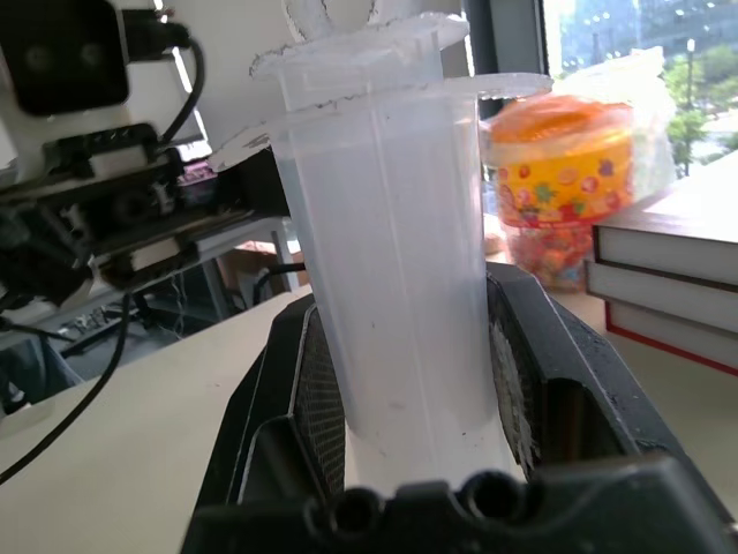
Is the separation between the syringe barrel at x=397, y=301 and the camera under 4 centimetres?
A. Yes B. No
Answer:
B.
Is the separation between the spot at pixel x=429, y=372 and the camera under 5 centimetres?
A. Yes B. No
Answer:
B.
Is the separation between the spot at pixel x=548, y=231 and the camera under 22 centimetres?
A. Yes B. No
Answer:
B.
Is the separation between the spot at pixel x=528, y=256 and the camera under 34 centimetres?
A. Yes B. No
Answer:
B.
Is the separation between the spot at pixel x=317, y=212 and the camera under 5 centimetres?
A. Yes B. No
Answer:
B.
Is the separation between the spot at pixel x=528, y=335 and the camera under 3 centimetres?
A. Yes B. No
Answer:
B.
